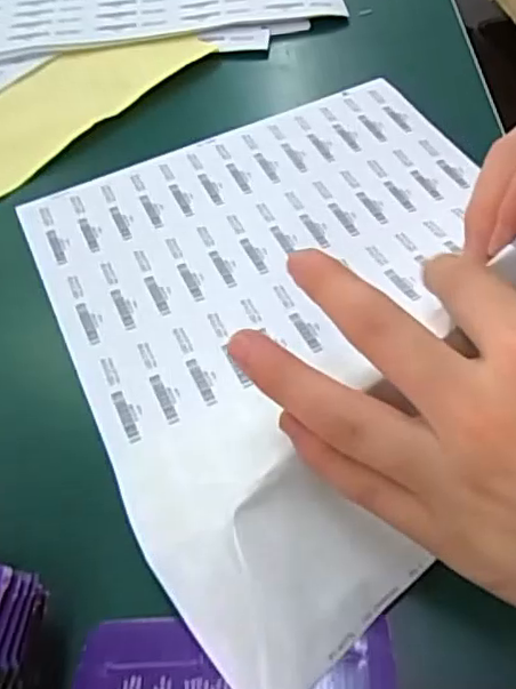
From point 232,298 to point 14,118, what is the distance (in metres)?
0.200

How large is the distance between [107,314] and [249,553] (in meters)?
0.140

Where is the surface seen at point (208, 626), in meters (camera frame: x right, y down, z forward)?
(-0.014, 0.085, 0.214)

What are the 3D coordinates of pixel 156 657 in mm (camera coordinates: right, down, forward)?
(-30, 96, 218)

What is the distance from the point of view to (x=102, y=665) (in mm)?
218

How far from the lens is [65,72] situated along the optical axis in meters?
0.431

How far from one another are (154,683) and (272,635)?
3.8 cm

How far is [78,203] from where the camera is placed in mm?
364

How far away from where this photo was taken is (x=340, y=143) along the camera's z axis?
1.198 ft

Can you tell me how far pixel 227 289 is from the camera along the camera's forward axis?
31.5 cm

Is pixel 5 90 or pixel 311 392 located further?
pixel 5 90

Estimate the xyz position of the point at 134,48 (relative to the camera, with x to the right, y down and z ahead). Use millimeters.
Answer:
(-75, -186, 441)

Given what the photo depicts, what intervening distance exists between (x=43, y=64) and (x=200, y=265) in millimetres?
205

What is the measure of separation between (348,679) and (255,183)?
237 millimetres

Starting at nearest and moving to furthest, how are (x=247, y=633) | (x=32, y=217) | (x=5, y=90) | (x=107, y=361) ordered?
1. (x=247, y=633)
2. (x=107, y=361)
3. (x=32, y=217)
4. (x=5, y=90)

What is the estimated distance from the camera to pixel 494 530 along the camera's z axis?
183 millimetres

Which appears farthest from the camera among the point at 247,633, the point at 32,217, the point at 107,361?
the point at 32,217

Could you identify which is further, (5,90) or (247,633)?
(5,90)

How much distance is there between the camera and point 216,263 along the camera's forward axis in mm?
327

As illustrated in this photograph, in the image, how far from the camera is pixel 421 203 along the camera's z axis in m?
0.330

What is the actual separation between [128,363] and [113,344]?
0.013 meters

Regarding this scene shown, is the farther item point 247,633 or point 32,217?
point 32,217

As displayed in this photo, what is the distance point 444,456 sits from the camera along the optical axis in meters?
0.190
